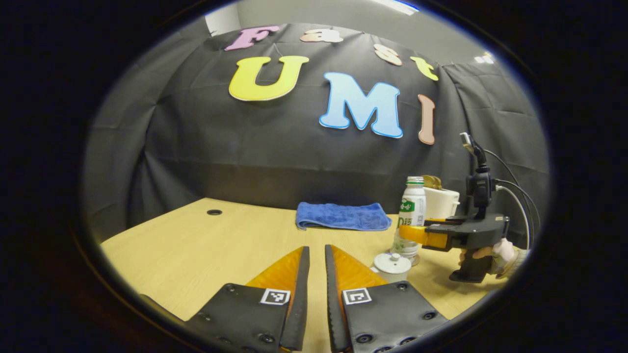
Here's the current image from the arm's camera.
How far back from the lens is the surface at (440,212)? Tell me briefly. Roughly 431 mm.
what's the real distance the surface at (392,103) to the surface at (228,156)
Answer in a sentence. They're about 794 mm apart.
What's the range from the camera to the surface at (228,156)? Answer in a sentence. That's 573 mm.
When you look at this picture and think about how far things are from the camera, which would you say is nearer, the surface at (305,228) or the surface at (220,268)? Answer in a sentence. I'd say the surface at (220,268).
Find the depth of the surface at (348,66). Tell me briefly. Close to 581 mm.
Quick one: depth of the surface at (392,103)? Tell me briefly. Maybe 598 mm.
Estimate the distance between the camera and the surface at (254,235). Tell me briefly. About 386 mm from the camera.
